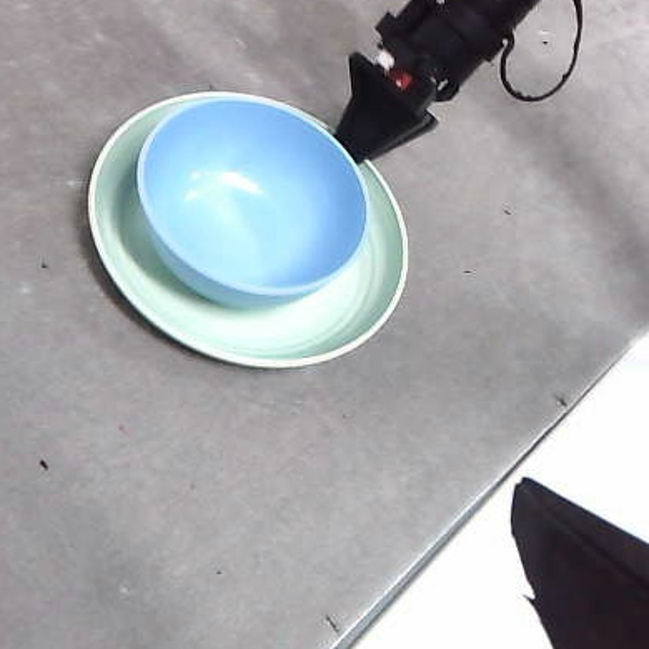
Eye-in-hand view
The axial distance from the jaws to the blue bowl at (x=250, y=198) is 39 centimeters.
